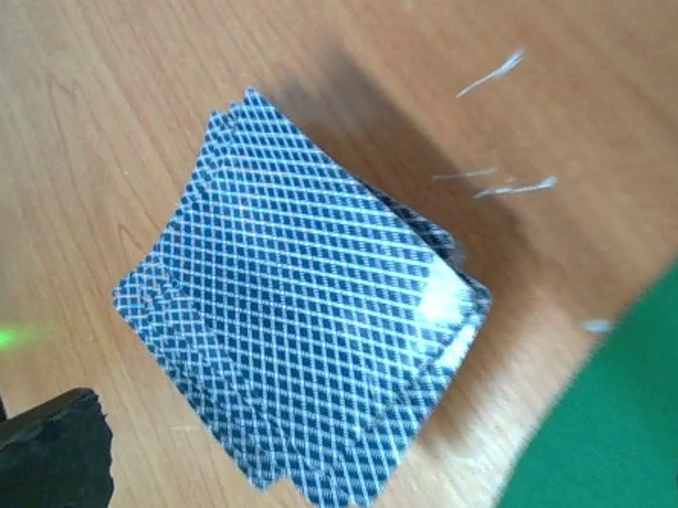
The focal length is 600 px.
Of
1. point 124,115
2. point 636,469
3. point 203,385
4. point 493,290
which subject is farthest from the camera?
point 124,115

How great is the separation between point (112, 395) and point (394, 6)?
0.18 metres

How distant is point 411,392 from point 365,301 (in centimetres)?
2.4

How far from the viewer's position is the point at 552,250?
0.14 meters

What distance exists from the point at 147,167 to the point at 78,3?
0.09m

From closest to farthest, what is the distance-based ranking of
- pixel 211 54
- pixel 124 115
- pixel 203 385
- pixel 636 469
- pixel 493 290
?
pixel 636 469 < pixel 493 290 < pixel 203 385 < pixel 211 54 < pixel 124 115

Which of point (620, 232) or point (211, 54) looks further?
point (211, 54)

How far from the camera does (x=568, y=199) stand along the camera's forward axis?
136 mm

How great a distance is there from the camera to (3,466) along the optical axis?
0.08 meters

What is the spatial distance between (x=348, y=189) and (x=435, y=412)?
0.208 ft

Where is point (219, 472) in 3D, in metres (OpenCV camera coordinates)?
(-0.040, 0.074, 0.210)

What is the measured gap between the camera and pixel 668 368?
122 mm

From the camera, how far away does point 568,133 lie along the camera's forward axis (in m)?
0.14

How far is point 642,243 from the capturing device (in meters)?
0.13

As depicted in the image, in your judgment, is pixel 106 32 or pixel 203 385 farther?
pixel 106 32

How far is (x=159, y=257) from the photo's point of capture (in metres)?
0.19

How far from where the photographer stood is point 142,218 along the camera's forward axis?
23.2 cm

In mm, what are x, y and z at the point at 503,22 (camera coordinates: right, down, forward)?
(41, -58, 144)

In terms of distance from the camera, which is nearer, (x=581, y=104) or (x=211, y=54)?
(x=581, y=104)

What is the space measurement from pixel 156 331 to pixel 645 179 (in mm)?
140

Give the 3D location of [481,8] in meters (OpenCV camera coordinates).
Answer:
(0.037, -0.063, 0.147)

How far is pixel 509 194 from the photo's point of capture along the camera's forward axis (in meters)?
0.14

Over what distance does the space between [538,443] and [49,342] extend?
21.8 cm
